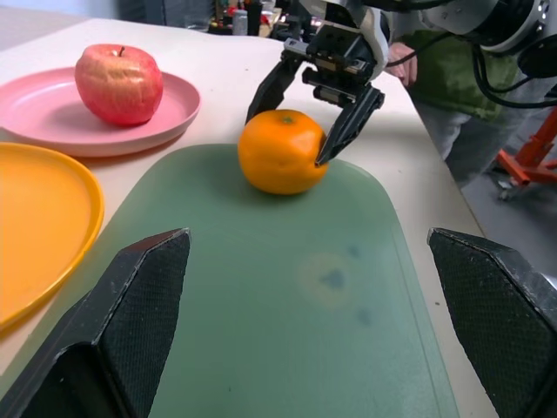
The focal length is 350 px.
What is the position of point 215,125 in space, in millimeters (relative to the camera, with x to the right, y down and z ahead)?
(-68, -94, 372)

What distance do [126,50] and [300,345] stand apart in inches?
11.58

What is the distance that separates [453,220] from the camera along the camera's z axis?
0.29 m

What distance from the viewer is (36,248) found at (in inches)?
8.47

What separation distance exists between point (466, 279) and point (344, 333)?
123mm

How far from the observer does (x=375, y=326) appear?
20.0cm

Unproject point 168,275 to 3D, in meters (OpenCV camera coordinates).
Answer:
(-0.027, 0.016, 0.084)

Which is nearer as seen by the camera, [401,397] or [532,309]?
[532,309]

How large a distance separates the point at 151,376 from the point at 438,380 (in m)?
0.16

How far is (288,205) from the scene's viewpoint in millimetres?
274

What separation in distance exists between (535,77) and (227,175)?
1.019ft

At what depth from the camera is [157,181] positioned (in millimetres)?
284

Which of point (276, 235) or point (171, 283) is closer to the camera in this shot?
point (171, 283)

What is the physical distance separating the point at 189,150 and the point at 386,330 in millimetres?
231

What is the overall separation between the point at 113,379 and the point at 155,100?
31.8 cm

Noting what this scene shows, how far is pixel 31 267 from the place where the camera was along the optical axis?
203 mm

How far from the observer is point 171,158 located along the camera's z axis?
1.022 feet

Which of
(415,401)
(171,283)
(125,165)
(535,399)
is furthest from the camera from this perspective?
(125,165)

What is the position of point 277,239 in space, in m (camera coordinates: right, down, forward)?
(-0.001, 0.020, 0.244)

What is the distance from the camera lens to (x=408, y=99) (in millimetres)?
534

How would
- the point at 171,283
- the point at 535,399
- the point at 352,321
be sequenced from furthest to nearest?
the point at 352,321 > the point at 171,283 > the point at 535,399

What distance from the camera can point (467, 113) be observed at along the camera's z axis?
34.18 inches

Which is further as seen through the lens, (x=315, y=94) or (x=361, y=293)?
(x=315, y=94)
